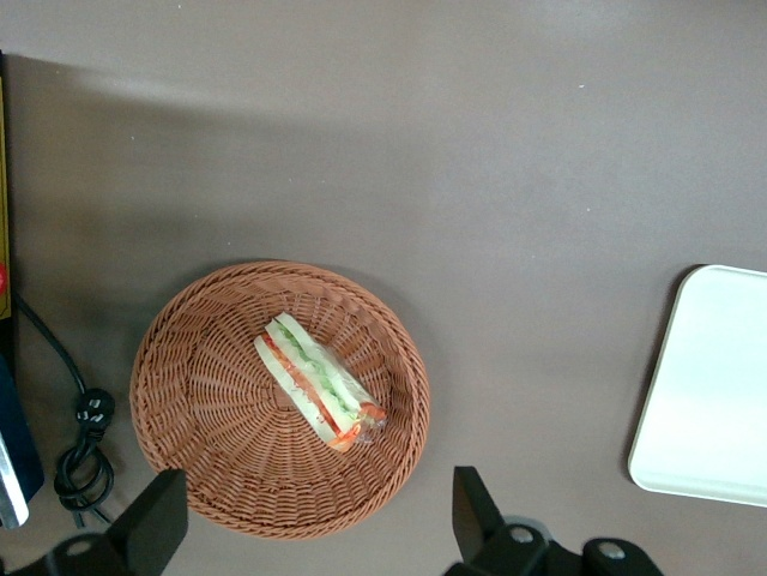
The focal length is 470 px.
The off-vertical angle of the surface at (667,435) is 89 deg.
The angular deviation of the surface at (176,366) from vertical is 33 deg.
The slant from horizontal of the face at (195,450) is 56 deg.
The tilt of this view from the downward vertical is 10 deg.
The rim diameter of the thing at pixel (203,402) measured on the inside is 27.4 centimetres.
